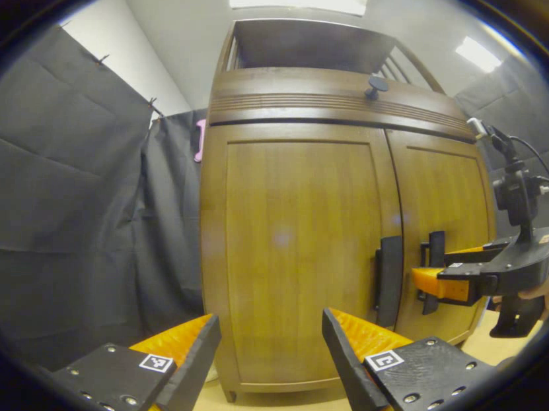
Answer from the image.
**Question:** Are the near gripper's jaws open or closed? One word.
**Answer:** open

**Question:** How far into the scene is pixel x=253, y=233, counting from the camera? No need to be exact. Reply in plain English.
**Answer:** Pixel x=253, y=233 sits 24cm from the camera.

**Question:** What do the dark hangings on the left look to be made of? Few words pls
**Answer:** black fabric

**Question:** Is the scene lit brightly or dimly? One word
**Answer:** brightly

